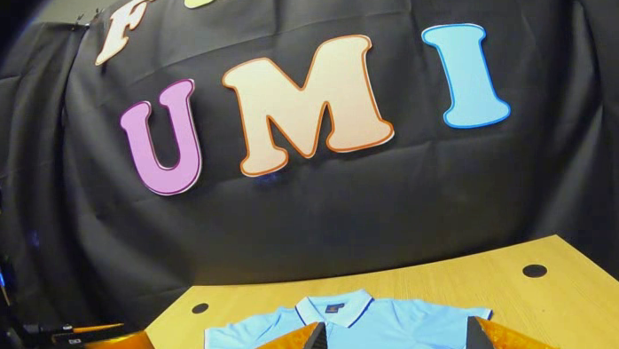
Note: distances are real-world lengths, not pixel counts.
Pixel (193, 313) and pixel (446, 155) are 0.769 m apart.
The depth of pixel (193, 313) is 0.622 m.
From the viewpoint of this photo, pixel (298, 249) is 0.674 m away.
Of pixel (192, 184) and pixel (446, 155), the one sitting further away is pixel (192, 184).
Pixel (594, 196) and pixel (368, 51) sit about 0.750 m from each other.
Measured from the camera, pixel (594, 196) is 0.475 m away.
